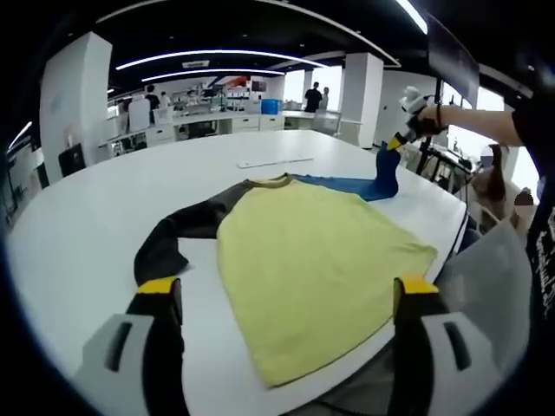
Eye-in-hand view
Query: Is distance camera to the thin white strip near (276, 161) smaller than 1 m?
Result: yes
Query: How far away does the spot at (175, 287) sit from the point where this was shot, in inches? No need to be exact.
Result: 3 in
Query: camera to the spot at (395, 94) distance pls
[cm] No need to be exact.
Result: 386 cm
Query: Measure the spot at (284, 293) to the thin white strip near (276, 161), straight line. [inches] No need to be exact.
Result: 20 in
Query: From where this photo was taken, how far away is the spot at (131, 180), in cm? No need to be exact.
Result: 47 cm
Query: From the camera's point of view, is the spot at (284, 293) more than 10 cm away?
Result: yes
